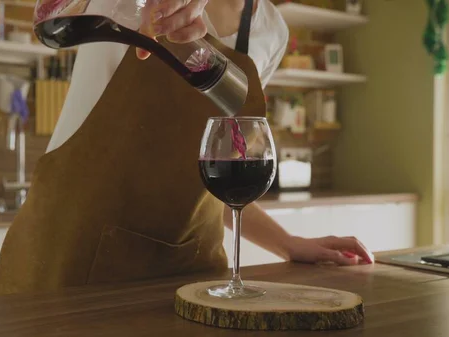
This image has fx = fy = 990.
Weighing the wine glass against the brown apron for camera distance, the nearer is the wine glass.
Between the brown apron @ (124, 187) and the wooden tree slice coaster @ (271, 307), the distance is 0.4 m.
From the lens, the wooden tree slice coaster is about 1.1 m away.
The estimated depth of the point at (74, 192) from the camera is 1.5 m.
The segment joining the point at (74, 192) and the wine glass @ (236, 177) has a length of 0.4 m.
